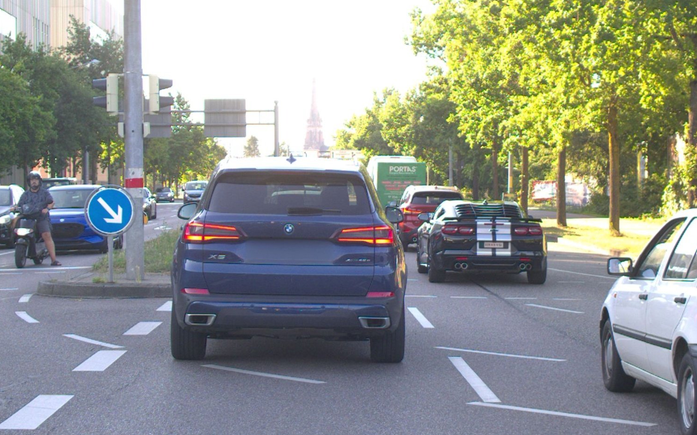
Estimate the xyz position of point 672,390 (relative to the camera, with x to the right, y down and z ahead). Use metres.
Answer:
(2.07, 1.10, 10.24)

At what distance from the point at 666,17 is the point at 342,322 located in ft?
85.7

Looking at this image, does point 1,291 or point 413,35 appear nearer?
point 1,291

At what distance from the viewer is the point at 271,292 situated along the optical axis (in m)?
12.2

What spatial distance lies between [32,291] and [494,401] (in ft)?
39.6

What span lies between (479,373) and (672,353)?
3.23 m

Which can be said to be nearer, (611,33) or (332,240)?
(332,240)

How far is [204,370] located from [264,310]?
97 cm

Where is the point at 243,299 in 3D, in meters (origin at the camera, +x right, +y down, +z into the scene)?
(-0.80, 0.63, 12.26)

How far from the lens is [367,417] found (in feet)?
34.9

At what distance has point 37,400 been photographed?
11.1 m

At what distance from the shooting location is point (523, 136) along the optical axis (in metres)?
63.7

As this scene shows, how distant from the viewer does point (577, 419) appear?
10.6 metres

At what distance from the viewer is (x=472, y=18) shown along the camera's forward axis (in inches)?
2189

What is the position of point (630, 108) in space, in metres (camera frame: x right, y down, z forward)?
(8.24, -3.18, 46.78)

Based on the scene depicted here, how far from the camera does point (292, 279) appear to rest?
40.0 feet

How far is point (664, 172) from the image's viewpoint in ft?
249

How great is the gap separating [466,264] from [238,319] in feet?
42.3

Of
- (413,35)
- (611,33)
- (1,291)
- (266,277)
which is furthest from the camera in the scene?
(413,35)

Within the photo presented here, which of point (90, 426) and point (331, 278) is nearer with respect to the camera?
point (90, 426)

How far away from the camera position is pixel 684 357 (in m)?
9.44

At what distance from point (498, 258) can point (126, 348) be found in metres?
10.8

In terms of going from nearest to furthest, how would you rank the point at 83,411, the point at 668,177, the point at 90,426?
the point at 90,426, the point at 83,411, the point at 668,177
